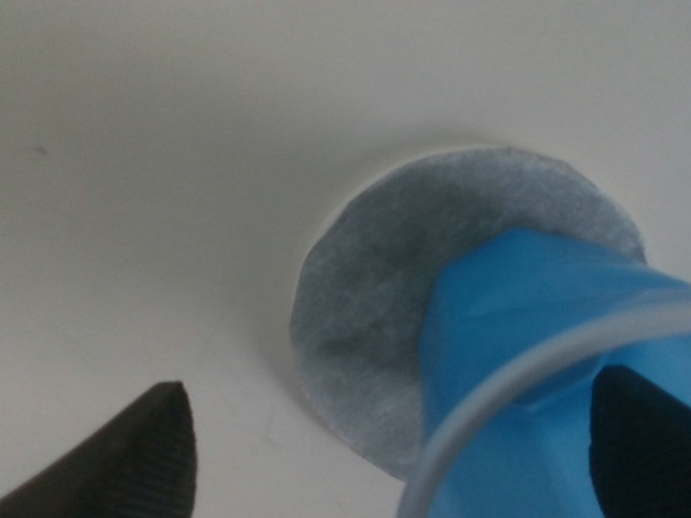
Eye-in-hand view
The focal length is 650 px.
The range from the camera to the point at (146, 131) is 6 inches.
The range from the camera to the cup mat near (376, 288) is 6 inches.
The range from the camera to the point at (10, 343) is 6 inches.
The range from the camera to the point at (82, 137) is 6 inches.
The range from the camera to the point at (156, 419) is 4 inches.
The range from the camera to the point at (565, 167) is 6 inches.
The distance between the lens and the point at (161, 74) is 6 inches.
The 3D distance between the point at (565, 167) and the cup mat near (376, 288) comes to 2 inches.
